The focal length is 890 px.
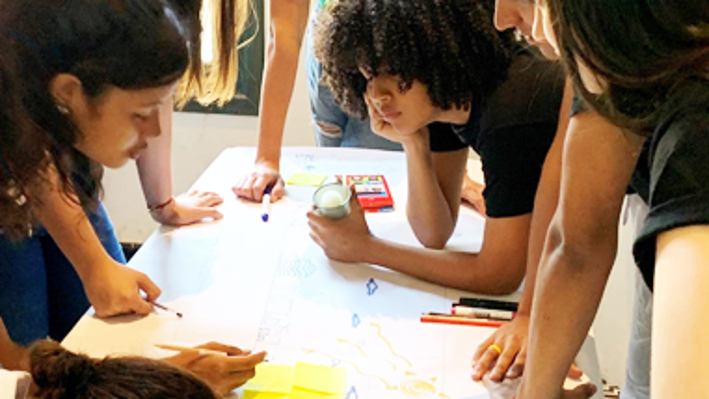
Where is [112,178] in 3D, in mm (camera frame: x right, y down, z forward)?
(-899, -79, 3260)

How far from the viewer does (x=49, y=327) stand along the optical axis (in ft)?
5.18

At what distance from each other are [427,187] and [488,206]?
0.69 feet

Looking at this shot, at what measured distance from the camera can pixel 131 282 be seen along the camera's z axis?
53.5 inches

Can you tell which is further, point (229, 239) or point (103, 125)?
point (229, 239)

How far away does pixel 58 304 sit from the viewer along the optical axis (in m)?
1.59

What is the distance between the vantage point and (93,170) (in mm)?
1277

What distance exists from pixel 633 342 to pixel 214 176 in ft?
3.01

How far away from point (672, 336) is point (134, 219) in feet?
9.51

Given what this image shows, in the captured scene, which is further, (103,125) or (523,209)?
(523,209)

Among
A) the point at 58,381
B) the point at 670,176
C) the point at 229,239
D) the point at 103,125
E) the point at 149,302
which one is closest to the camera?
the point at 670,176

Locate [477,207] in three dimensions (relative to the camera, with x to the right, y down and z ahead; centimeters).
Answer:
(24, 2, 178)

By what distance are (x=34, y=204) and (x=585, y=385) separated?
30.2 inches

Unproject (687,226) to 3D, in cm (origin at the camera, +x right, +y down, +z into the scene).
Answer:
(22, 2, 61)

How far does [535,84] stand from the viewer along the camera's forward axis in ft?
4.54

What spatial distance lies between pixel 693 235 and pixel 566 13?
0.77 feet

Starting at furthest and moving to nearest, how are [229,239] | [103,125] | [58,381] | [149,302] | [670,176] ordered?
[229,239] > [149,302] > [103,125] > [58,381] > [670,176]

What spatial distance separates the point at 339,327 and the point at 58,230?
0.48 m

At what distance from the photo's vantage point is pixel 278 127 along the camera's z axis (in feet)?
6.30

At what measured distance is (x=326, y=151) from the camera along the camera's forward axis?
6.80 ft

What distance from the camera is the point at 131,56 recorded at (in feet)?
3.58

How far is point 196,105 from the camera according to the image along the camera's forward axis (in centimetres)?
312

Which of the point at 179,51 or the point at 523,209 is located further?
the point at 523,209
